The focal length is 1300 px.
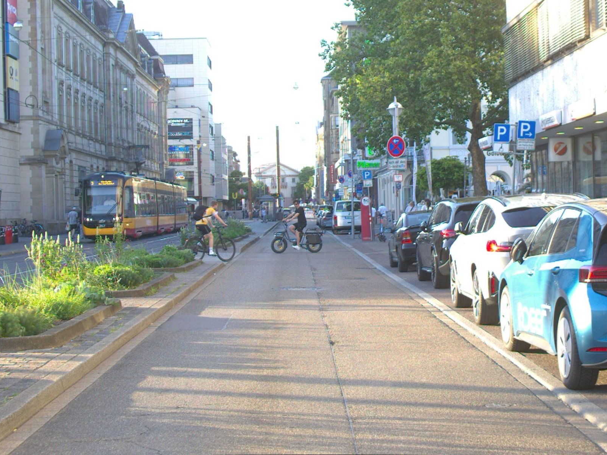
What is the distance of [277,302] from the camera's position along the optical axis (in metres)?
21.3

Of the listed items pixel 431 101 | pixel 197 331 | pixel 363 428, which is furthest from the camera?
pixel 431 101

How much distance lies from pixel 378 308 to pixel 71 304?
537cm

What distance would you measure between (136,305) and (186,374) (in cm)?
723

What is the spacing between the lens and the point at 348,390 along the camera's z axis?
430 inches

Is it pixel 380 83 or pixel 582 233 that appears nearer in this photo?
pixel 582 233

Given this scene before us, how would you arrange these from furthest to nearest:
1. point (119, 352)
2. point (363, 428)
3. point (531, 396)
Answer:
1. point (119, 352)
2. point (531, 396)
3. point (363, 428)

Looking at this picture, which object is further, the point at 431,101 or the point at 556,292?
the point at 431,101

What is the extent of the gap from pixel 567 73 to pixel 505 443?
25354 millimetres

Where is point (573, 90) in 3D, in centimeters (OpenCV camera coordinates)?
(671, -338, 3225)

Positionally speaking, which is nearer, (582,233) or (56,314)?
(582,233)

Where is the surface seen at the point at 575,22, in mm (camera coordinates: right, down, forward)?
(6548, -4910, 31189)

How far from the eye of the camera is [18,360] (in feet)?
40.0

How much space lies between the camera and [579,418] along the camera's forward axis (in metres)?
9.62

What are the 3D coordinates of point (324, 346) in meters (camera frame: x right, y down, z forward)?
(0.23, 1.31, 14.42)

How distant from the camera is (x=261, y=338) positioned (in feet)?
50.3

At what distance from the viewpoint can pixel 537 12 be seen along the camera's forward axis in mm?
36022

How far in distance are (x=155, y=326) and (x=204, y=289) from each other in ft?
26.1

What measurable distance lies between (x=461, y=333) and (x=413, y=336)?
2.37 ft

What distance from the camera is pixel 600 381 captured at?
10331 millimetres

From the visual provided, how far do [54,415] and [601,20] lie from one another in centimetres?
2211

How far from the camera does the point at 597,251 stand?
10395 mm

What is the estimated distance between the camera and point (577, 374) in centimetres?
1064
